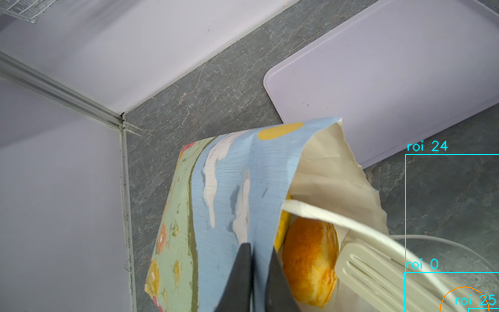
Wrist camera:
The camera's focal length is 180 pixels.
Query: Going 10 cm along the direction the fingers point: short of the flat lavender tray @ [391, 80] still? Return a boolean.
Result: True
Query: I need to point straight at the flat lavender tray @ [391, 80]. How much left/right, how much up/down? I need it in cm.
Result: right 25.5, up 5.6
